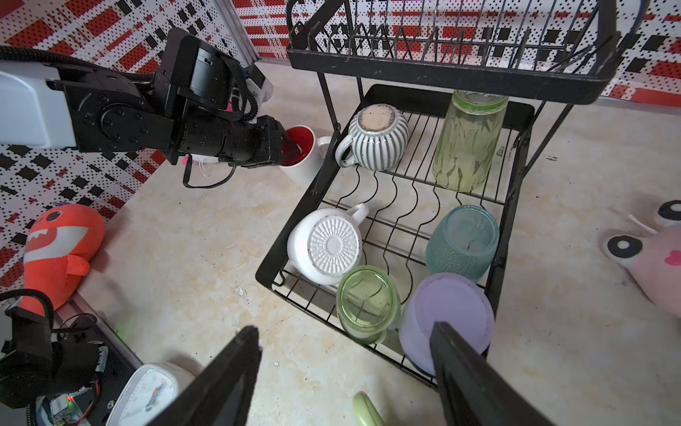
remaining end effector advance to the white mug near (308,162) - 13.5 inches
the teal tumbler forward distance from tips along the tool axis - 5.8 inches
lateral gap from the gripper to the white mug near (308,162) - left: 2.5 inches
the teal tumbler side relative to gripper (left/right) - right
